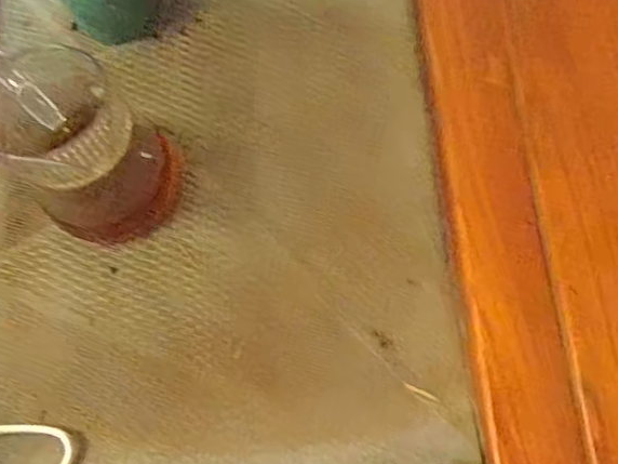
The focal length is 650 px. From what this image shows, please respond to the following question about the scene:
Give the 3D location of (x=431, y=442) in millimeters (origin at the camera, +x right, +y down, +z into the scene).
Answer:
(71, 122, 371)

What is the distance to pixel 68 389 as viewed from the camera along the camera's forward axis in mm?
402

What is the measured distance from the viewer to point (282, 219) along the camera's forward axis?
16.81 inches

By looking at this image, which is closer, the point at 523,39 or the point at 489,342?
the point at 489,342

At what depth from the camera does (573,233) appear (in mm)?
375

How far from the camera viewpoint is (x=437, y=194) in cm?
41.9

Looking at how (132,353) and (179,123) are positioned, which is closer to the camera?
(132,353)

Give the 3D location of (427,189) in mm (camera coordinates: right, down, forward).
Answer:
(78, -28, 423)

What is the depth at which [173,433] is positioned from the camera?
0.388 m

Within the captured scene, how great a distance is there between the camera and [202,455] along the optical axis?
0.381m

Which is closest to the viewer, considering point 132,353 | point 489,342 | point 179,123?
point 489,342

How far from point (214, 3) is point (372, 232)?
206 mm

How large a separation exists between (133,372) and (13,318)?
0.084 m

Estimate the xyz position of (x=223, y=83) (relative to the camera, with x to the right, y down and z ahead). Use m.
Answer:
(-0.060, -0.105, 0.463)

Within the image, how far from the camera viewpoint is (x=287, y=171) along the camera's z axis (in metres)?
0.437

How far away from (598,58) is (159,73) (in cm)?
29.6

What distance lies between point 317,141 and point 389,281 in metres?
0.110

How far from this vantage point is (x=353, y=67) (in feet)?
1.523

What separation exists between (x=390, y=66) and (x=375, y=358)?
0.207 metres

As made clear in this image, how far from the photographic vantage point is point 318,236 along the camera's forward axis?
423 millimetres

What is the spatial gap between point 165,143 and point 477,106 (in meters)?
0.204

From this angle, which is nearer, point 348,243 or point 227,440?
point 227,440

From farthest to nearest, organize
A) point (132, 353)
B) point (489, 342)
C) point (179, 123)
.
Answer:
point (179, 123), point (132, 353), point (489, 342)
